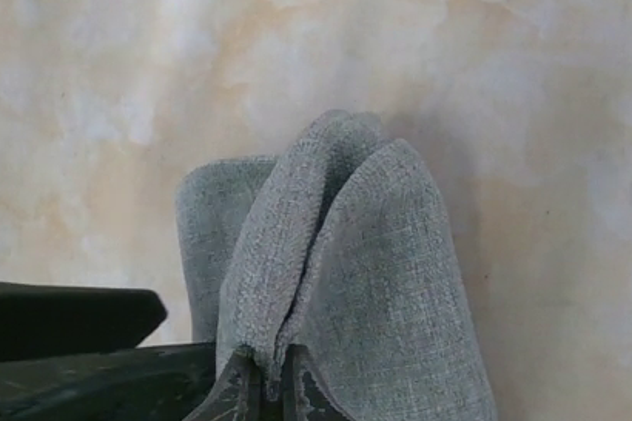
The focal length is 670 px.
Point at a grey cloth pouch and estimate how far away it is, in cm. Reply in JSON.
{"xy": [319, 261], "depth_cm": 14.9}
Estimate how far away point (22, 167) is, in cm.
27.9
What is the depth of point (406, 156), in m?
0.16
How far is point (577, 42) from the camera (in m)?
0.17
